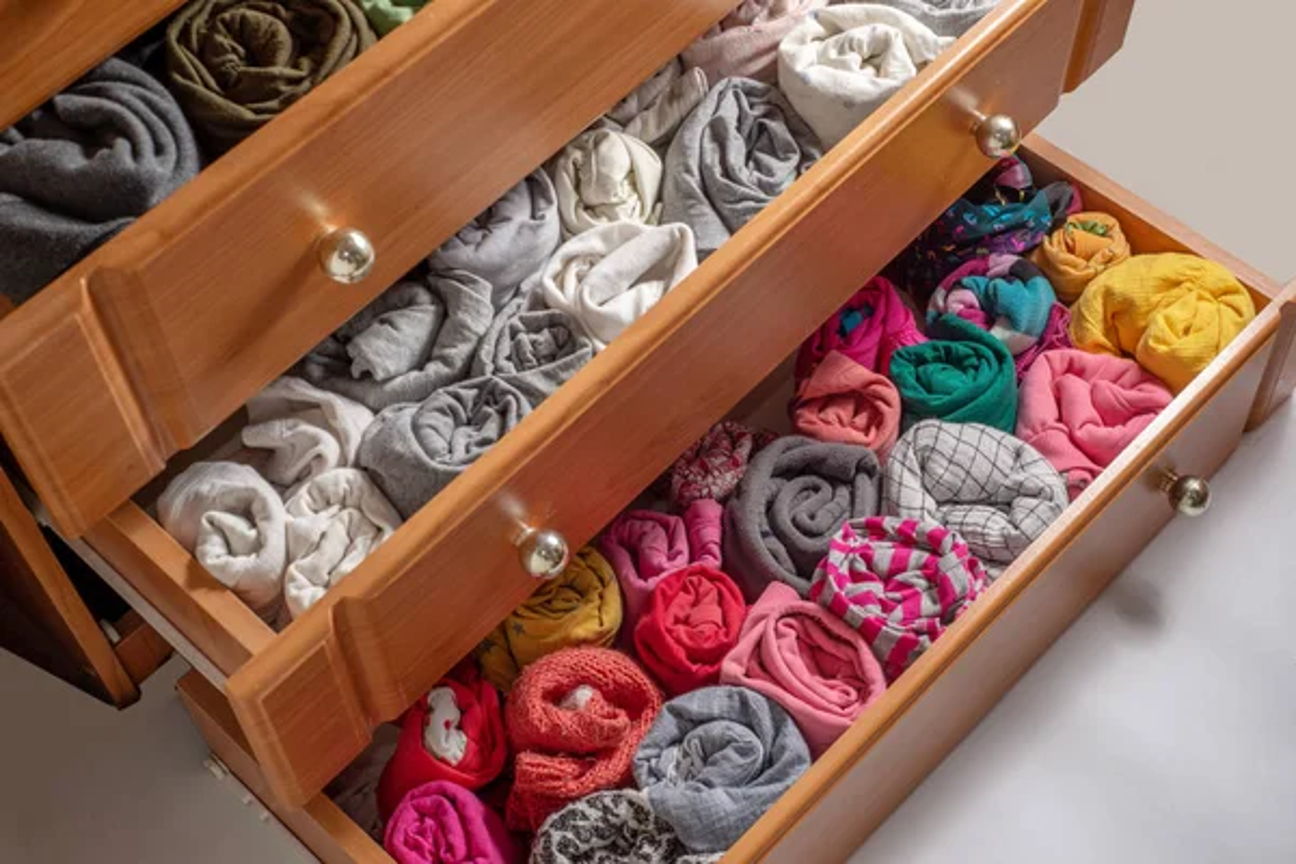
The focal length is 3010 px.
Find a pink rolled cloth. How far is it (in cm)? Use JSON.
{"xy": [804, 664], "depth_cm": 183.4}
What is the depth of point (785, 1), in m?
1.912
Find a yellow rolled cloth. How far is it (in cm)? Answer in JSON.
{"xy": [1163, 314], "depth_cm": 196.5}
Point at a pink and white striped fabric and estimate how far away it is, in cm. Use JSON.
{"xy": [897, 584], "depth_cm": 184.7}
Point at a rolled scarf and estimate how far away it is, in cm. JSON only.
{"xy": [405, 342], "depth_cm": 178.0}
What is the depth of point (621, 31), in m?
1.712
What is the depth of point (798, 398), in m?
1.962
